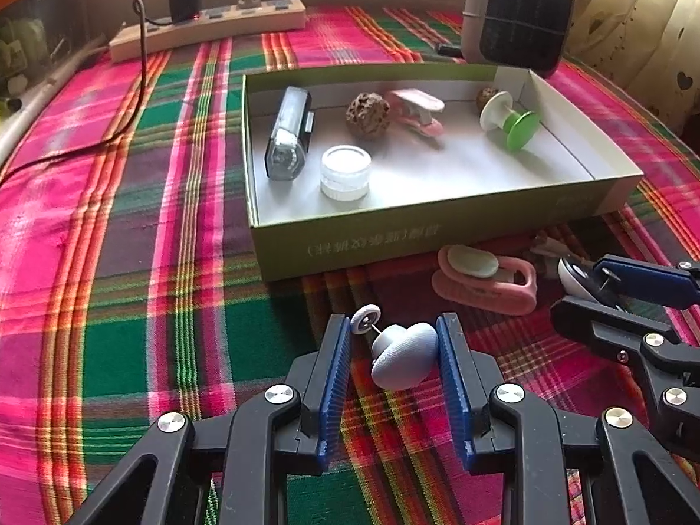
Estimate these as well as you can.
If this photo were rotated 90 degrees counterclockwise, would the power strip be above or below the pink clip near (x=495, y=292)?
below
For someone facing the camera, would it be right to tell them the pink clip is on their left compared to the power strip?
yes
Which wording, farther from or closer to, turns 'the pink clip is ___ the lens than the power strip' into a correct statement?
closer to
